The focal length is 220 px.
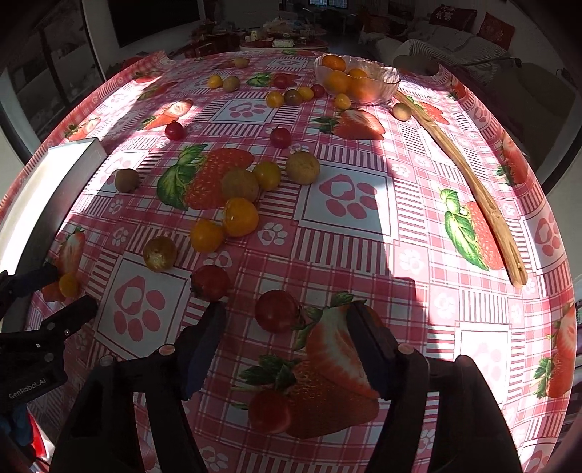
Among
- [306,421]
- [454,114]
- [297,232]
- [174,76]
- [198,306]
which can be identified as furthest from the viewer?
[174,76]

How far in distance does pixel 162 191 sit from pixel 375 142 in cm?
20.9

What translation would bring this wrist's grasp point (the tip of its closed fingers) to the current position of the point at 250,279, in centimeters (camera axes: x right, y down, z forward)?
(-2.2, -1.8, 0.3)

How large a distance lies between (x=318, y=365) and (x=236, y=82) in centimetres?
34.6

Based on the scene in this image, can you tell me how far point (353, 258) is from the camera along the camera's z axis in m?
0.137

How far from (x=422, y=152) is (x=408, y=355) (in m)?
0.221

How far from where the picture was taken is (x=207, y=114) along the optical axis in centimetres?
23.2

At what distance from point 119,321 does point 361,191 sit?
0.204m

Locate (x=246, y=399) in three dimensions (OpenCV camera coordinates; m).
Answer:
(-0.021, 0.081, 0.099)

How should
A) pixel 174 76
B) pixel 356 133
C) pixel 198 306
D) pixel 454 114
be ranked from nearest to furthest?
pixel 198 306, pixel 356 133, pixel 454 114, pixel 174 76

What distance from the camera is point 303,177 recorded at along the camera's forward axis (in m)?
0.155

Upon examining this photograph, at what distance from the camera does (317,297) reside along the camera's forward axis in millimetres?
127

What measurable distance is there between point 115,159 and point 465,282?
37.5 cm

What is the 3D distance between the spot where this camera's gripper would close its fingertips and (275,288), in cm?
1.5

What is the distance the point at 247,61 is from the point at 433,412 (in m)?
0.547

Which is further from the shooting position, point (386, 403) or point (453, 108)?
point (453, 108)

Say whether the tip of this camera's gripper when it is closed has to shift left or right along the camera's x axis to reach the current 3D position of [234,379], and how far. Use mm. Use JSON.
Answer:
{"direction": "left", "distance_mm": 29}

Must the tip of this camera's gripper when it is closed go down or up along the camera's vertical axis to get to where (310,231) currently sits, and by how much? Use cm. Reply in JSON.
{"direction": "up", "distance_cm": 4.8}

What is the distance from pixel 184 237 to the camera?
0.147 metres

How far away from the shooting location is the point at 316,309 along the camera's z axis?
0.123 meters

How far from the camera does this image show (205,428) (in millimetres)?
89

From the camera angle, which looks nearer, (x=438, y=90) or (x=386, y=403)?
(x=386, y=403)

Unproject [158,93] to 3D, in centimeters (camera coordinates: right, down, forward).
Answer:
(-24.3, -29.9, 30.2)

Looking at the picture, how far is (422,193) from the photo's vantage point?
0.539ft

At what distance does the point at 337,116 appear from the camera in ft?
0.731

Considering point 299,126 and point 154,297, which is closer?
point 154,297

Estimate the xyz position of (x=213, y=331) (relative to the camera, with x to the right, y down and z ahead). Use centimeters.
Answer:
(-3.2, 3.7, 9.2)
